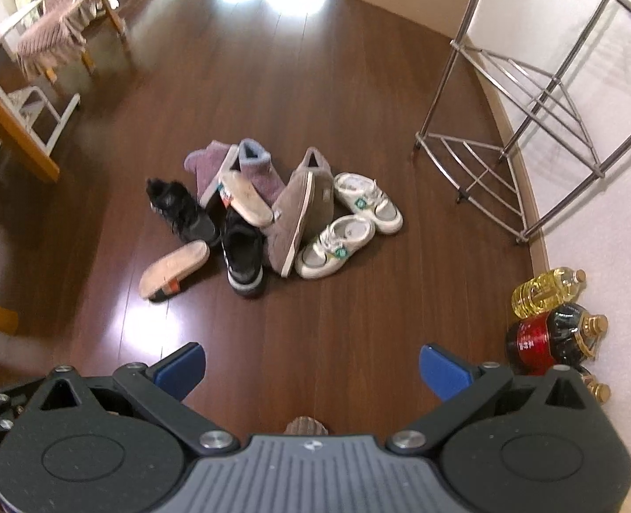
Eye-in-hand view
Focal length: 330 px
What is the distance between pixel (151, 32) and pixel (251, 54), measured point to point?
(A) 737 mm
(B) 515 mm
(A)
Is pixel (251, 54) set back farther from the camera than pixel (281, 407)?
(A) Yes
(B) No
(A)
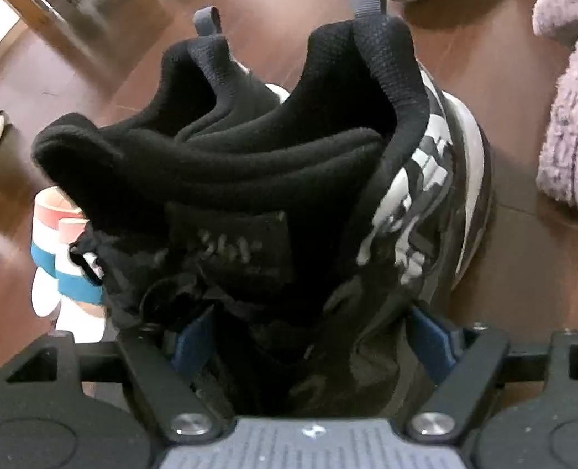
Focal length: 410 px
What is the distance between pixel (39, 53) and pixel (253, 8), measured point to point?
(A) 923 mm
(B) 445 mm
(A)
Is pixel (253, 8) set back farther from the camera than pixel (504, 291)?
(A) Yes
(B) No
(A)
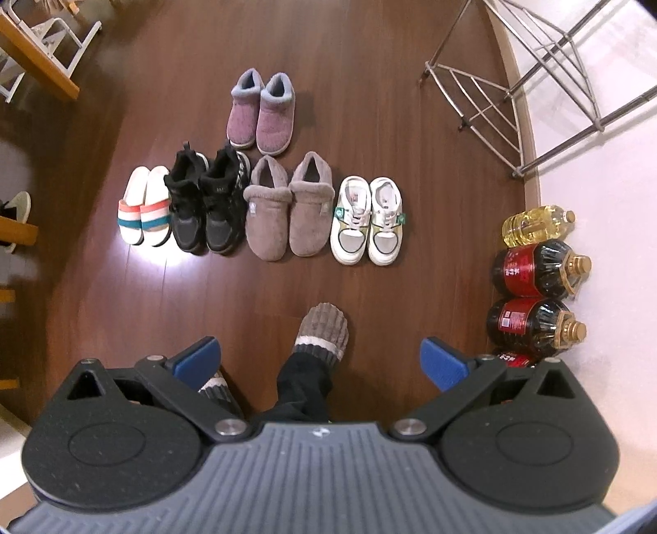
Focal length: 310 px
What is the distance between pixel (207, 285) and pixel (346, 83), measured point to point?
(A) 772 mm
(B) 484 mm
(C) 1232 mm
(A)
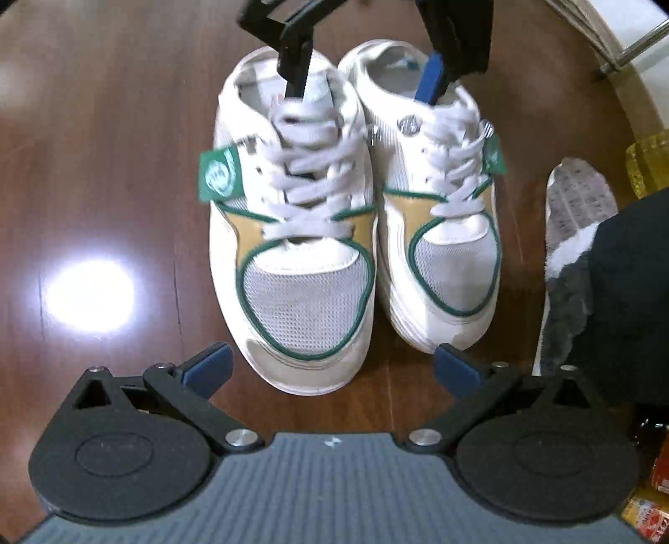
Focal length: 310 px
What is the distance between pixel (264, 26) and pixel (186, 341), measured point to point?
(A) 412 mm
(B) 104 mm
(C) 52 mm
(D) 207 mm
(D)
